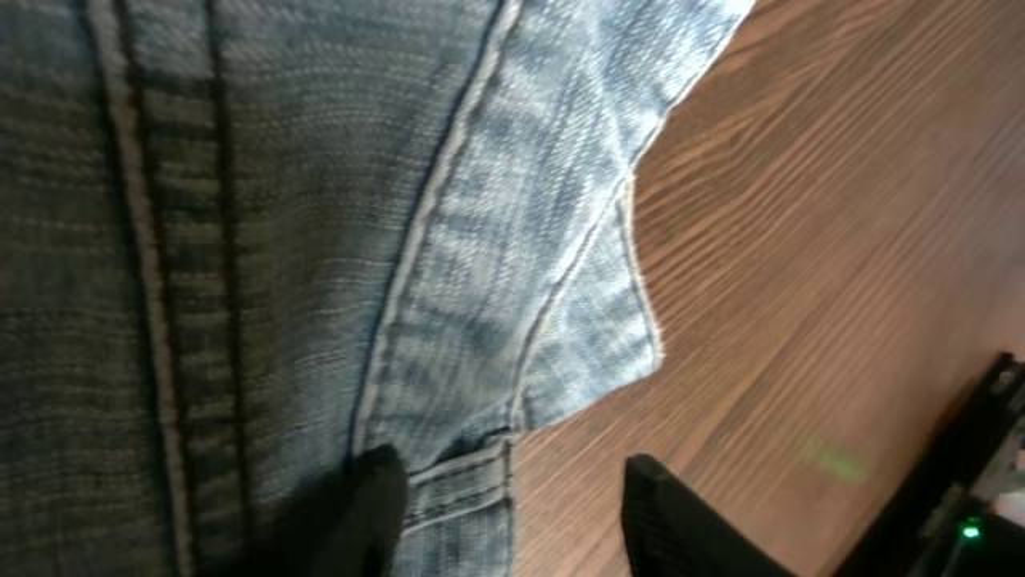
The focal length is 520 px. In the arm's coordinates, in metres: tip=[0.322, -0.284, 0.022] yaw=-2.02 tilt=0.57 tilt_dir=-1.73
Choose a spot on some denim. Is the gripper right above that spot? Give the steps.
Denim: pixel (317, 262)
Going straight down, the gripper lands at: (436, 397)
Offset right in the image ≈ -0.023 m
Offset up in the image ≈ 0.036 m
Image right, in the arm's axes = (cos(yaw), sin(yaw)) = (cos(-2.02), sin(-2.02)) = (-0.434, -0.901)
Image up, in the arm's axes = (-sin(yaw), cos(yaw)) = (0.901, -0.434)
Move = offset right * image right + offset up * image up = -0.023 * (-0.434, -0.901) + 0.036 * (0.901, -0.434) = (0.042, 0.005) m
Target = tip + move = (0.322, -0.284) + (0.042, 0.005) = (0.364, -0.279) m
Length of the move = sqrt(0.042^2 + 0.005^2) = 0.042 m
Lined up (within 0.02 m)? 0.042 >= 0.02, so no
